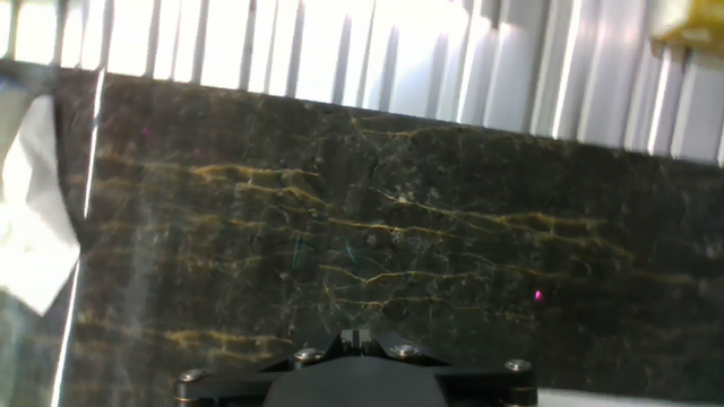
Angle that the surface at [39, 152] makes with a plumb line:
35 deg
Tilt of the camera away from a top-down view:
5 deg
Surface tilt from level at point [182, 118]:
0 deg
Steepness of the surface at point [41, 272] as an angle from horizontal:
9 deg
